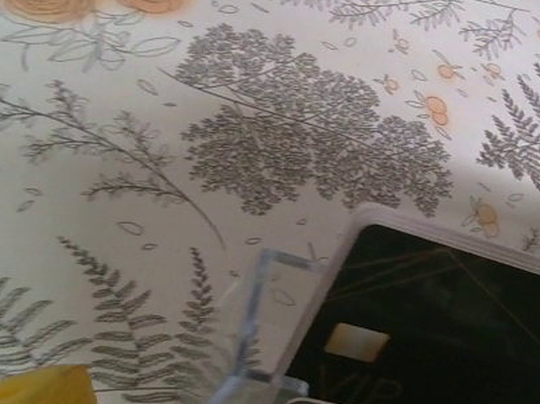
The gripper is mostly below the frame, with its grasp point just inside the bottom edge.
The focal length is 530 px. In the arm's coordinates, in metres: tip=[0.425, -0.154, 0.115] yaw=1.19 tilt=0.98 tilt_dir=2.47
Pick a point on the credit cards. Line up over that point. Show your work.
Credit cards: at (501, 321)
Spot straight below the gripper: (326, 394)
Offset right in the picture ≈ 0.028 m
Offset up in the picture ≈ 0.011 m
Picture right, in the arm's axes = (cos(yaw), sin(yaw)) = (cos(1.19), sin(1.19)) = (0.372, 0.928)
Picture up, in the arm's axes = (-sin(yaw), cos(yaw)) = (-0.928, 0.372)
Move = offset right · picture right + offset up · picture up = 0.028 · (0.372, 0.928) + 0.011 · (-0.928, 0.372) = (0.000, 0.030) m
Goal = tip + move = (0.425, -0.154) + (0.000, 0.030) = (0.425, -0.124) m
Distance to move = √(0.000² + 0.030²) = 0.030 m
Lined up before the move (within 0.02 m)? 0.030 ≥ 0.02, so no
